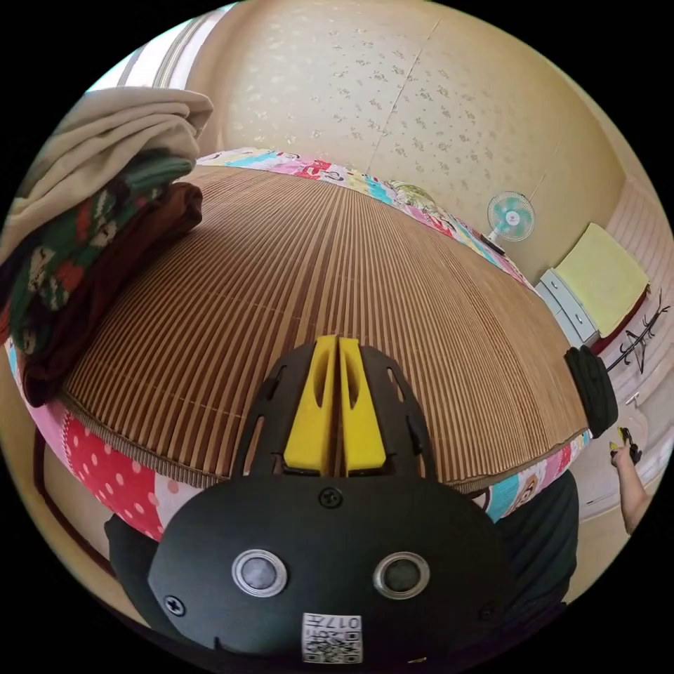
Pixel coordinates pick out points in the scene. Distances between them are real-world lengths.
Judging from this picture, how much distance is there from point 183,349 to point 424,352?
0.269 metres

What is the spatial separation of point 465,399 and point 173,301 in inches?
14.44

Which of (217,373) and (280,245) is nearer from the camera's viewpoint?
(217,373)

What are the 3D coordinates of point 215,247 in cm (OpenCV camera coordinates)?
(-18.8, -14.7, 24.4)

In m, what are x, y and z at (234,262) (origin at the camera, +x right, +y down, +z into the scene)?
(-0.143, -0.112, 0.235)

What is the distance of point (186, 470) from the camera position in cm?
9.5

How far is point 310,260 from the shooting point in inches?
11.26

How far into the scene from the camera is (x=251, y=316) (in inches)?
7.52

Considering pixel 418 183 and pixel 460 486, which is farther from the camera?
pixel 418 183

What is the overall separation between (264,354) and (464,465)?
0.769 feet

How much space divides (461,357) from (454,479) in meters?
0.176

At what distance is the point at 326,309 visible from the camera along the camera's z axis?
233 millimetres

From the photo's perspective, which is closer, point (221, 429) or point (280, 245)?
point (221, 429)

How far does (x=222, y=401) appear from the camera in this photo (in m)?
0.135

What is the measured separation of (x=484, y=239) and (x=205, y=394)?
6.579 feet

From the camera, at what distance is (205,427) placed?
0.118 meters

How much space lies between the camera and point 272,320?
197mm

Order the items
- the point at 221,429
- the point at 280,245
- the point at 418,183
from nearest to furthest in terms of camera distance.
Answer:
the point at 221,429 → the point at 280,245 → the point at 418,183

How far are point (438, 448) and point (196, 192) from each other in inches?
19.31

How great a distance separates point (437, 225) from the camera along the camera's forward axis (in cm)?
90.7

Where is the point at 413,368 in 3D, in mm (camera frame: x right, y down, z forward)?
(86, 28, 223)

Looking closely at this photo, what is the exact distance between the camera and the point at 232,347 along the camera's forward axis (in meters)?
0.164

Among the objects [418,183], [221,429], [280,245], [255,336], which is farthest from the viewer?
[418,183]
